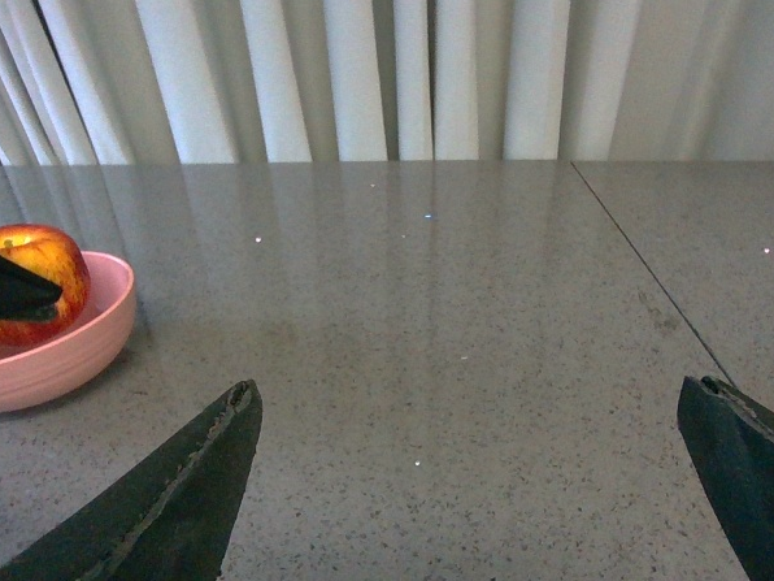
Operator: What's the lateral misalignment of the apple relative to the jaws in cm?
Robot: 22.5 cm left
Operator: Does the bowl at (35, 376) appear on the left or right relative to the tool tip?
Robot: Left
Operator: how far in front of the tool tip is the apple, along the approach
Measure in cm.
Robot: 19.0 cm
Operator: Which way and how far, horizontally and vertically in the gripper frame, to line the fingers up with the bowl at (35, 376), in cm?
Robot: 21.6 cm left / 12.0 cm down
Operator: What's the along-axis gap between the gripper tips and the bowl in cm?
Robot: 14.0 cm
